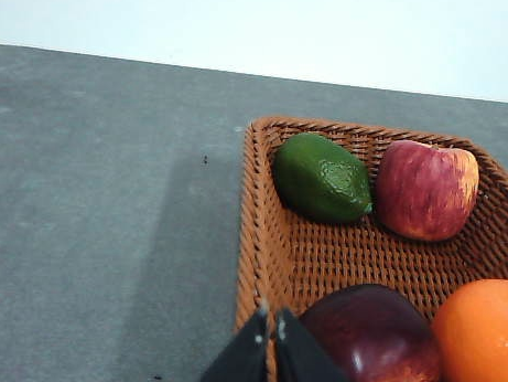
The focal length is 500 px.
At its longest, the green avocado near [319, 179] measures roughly 8.2cm.
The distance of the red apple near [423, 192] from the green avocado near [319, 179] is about 7.2cm.
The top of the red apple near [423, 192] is 8.2cm above the table.
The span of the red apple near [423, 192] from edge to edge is 6.9cm.
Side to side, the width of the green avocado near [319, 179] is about 5.8cm.
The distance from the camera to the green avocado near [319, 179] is 35.4cm.
